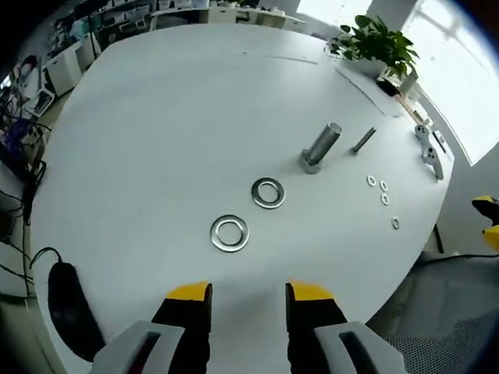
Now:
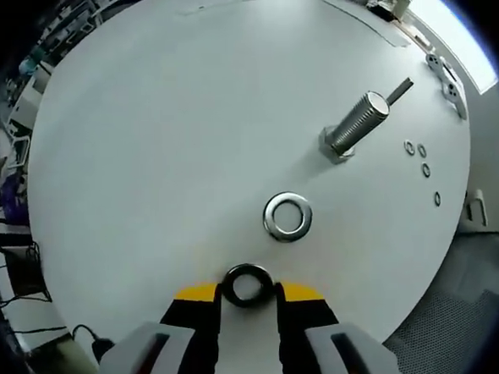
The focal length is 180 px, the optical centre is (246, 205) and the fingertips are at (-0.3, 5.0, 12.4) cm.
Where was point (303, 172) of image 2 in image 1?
[282, 170]
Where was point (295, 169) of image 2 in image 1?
[277, 167]
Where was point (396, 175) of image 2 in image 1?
[356, 194]
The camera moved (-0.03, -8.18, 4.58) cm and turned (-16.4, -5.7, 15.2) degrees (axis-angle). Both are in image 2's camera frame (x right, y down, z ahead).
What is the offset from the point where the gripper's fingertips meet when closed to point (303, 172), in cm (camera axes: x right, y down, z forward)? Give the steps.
In image 1: (282, 170)
Lens distortion: small
Without the rotation = (282, 170) rotated by (16.4, 5.7, -15.2) degrees = (287, 98)
Parallax in y = 98 − 172 = -74 px
Pixels from centre = 98 − 205 = -107 px
Depth = (focal length × move down − pixels from centre × move ahead) ÷ parallax = (180 × (-8.18) − (-107) × 4.58) ÷ (-74) = (-1472.4 − (-490.06)) ÷ (-74) = -982.34 ÷ (-74) = 13.3 cm
Right of the camera ≈ 4.4 cm
Down from the camera ≈ -2.5 cm
From the fingertips = (right, down, depth) − fingertips = (4.4, -2.5, 13.3) − (-0.3, 5.0, 12.4) = (4.7, -7.5, 0.9) cm
Between the fingers? no
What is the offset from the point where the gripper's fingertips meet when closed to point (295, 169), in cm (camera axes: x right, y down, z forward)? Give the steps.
In image 1: (277, 167)
Lens distortion: small
Without the rotation = (277, 167) rotated by (16.4, 5.7, -15.2) degrees = (280, 96)
Parallax in y = 96 − 169 = -73 px
Pixels from centre = 96 − 205 = -109 px
Depth = (focal length × move down − pixels from centre × move ahead) ÷ parallax = (180 × (-8.18) − (-109) × 4.58) ÷ (-73) = (-1472.4 − (-499.22)) ÷ (-73) = -973.18 ÷ (-73) = 13.3 cm
Right of the camera ≈ 3.8 cm
Down from the camera ≈ -2.7 cm
From the fingertips = (right, down, depth) − fingertips = (3.8, -2.7, 13.3) − (-0.3, 5.0, 12.4) = (4.1, -7.7, 0.9) cm
Between the fingers? no
